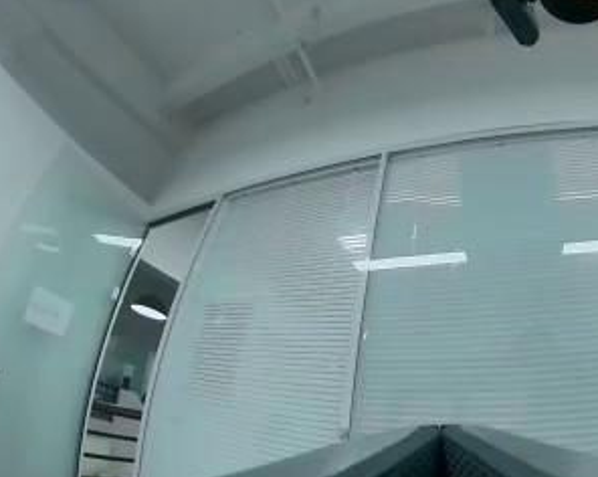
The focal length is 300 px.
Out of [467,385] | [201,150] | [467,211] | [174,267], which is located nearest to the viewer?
[467,385]

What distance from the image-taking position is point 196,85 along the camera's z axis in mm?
2606

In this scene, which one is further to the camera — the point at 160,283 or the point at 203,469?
the point at 160,283

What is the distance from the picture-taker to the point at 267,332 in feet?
4.088

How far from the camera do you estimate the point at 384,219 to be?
1205 mm

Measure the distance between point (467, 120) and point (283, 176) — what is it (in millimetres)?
1004

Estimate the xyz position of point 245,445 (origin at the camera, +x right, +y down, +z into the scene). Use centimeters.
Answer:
(-24.6, 72.8, 102.7)

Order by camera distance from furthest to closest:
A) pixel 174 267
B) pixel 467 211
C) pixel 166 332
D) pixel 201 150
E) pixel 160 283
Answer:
pixel 201 150
pixel 160 283
pixel 174 267
pixel 166 332
pixel 467 211

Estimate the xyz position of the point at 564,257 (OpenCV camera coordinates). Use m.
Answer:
(0.802, 0.042, 0.696)

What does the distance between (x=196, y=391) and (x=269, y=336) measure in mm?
440

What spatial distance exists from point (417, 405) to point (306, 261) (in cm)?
75.2

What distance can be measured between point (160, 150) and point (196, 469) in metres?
2.525

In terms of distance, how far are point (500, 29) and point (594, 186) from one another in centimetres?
153.4

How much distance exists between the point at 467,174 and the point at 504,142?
24.5cm

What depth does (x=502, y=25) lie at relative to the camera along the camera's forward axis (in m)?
1.553

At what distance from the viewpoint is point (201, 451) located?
113.2 centimetres

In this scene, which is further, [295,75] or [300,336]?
[295,75]

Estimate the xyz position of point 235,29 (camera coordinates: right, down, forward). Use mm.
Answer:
(-565, -1513, 2198)

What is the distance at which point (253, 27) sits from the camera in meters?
2.137

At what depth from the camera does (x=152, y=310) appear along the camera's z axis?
230.4cm

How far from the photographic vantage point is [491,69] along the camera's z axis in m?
1.402

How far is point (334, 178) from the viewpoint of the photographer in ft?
5.079

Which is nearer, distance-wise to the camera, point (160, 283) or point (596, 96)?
point (596, 96)
